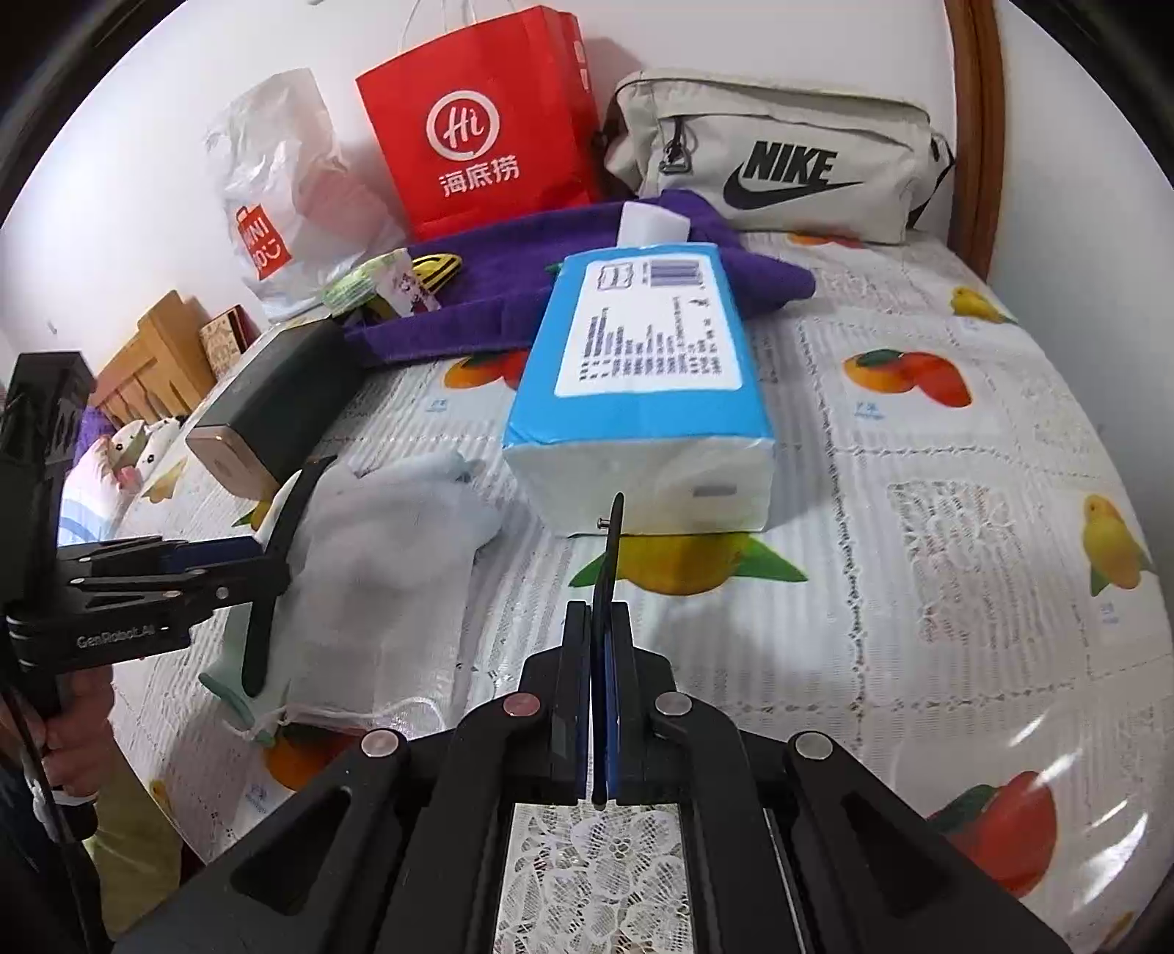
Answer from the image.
Prompt: The purple towel at (495,303) is how far from the camera? [centimeters] Just the number.
Response: 26.3

Prompt: Can you estimate how wide the blue tissue pack actually is? [centimeters] Just the number.
Response: 8.4

Prompt: What is the distance between the camera and the blue tissue pack? [centimeters] Just the number.
Response: 14.6

